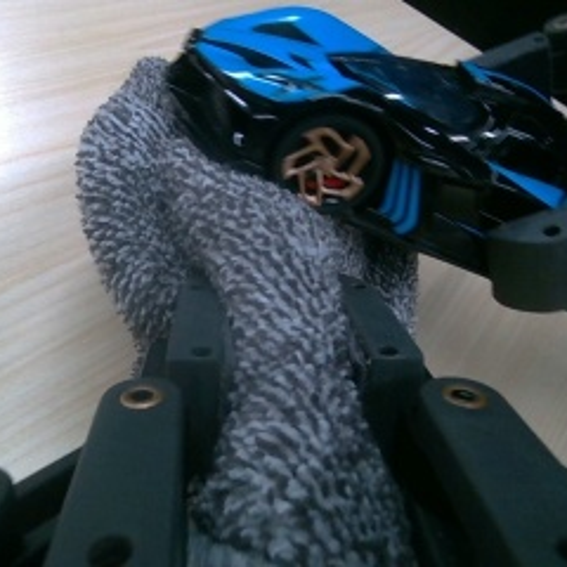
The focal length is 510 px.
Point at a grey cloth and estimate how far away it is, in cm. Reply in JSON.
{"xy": [296, 502], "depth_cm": 5.5}
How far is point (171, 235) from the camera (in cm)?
9.2
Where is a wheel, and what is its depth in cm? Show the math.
Position in the image: (329, 159)
Edges: (288, 130), (372, 187)
Size in pixels = √((372 - 288)² + (187 - 130)²) = 102 px
Real size ≈ 2.1 cm
Depth = focal length × real size / size in pixels = 510 × 2.1 / 102 = 10.5 cm
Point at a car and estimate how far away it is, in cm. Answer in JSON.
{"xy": [424, 147], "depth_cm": 10.2}
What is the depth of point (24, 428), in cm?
13.9
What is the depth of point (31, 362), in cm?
15.1
